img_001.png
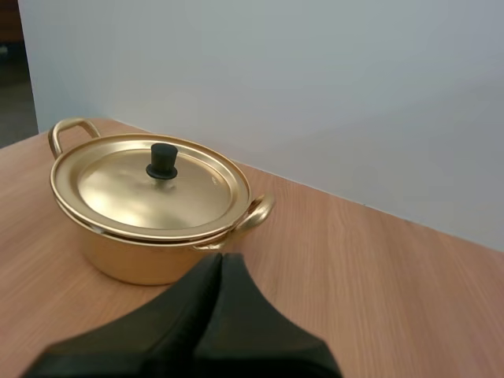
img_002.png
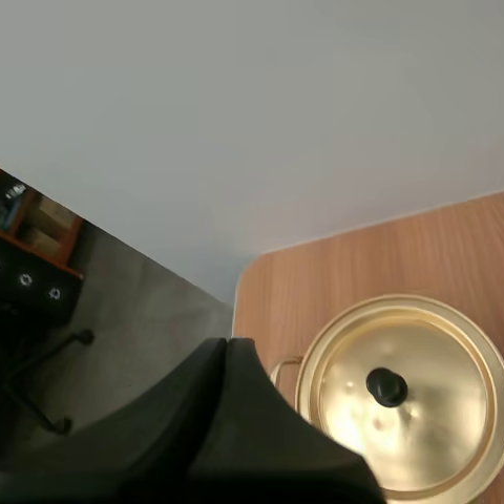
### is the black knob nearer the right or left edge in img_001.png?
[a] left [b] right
a

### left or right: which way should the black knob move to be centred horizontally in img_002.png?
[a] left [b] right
a

